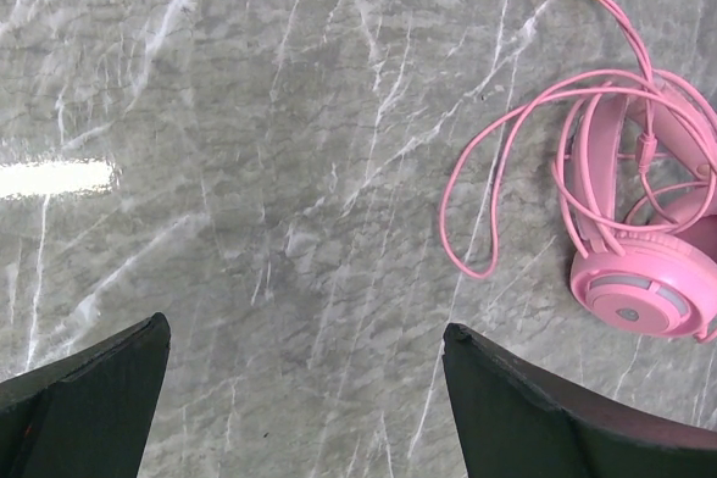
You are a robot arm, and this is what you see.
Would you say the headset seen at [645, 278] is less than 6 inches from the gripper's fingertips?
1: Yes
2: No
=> 2
